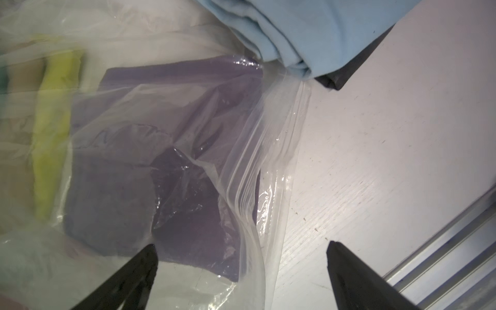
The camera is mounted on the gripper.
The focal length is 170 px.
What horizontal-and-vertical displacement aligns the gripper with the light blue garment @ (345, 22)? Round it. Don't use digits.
Right by nine centimetres / up by twelve centimetres.
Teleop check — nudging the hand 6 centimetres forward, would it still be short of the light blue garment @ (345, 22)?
Yes.
